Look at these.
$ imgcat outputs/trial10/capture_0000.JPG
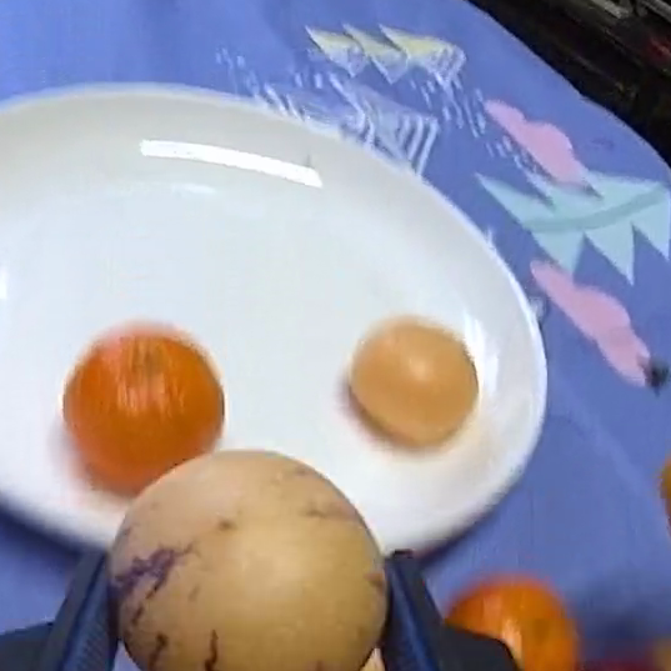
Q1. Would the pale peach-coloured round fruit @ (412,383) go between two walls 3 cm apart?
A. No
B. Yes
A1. A.

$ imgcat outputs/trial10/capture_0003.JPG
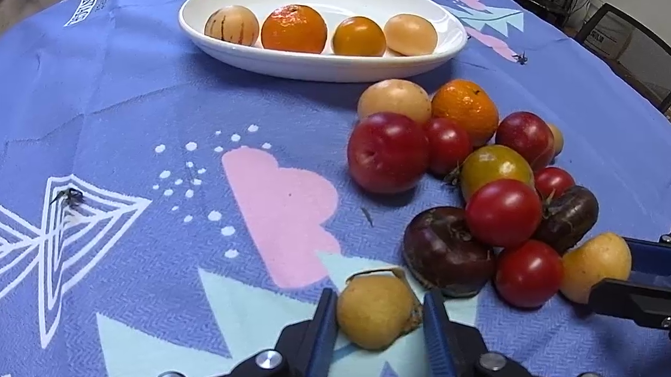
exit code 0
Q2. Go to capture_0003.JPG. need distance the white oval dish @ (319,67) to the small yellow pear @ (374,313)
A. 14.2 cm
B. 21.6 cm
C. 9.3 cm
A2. A.

